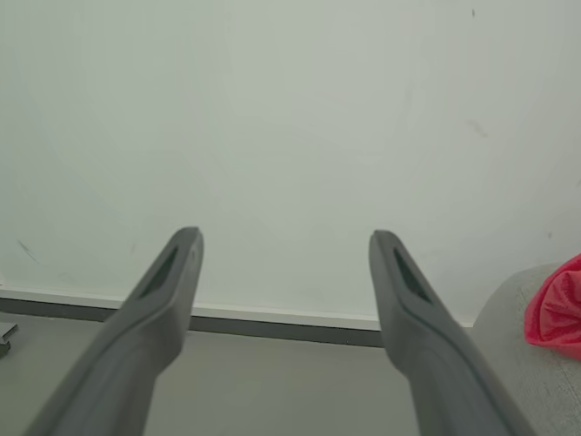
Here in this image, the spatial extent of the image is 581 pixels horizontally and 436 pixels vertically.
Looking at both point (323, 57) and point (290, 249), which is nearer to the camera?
point (323, 57)

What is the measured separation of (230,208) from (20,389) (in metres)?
0.52

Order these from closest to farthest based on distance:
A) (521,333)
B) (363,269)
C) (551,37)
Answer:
1. (521,333)
2. (551,37)
3. (363,269)

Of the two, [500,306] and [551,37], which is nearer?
[500,306]

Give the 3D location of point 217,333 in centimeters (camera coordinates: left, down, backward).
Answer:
(15.5, 24.5, -90.7)

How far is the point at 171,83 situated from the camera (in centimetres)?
71.1

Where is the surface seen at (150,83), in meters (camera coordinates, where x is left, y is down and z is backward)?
(0.237, -0.228, -0.719)

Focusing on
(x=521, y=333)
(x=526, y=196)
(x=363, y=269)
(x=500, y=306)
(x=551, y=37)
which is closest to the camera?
(x=521, y=333)

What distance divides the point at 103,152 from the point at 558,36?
759 millimetres

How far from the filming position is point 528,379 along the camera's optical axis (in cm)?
36.2

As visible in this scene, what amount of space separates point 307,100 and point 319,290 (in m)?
0.36

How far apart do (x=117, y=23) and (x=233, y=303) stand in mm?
550

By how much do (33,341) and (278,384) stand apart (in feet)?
1.81

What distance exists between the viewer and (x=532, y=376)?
36.0 centimetres

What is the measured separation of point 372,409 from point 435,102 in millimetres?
506

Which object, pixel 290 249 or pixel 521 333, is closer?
pixel 521 333

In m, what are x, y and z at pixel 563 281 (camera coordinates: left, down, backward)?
(-0.215, 0.050, -0.334)

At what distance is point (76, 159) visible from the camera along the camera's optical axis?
809 millimetres

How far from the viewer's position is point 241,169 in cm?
75.0

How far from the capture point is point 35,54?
739mm

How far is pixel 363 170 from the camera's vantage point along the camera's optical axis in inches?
27.85

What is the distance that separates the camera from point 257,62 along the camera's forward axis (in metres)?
0.67

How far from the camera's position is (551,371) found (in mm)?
347
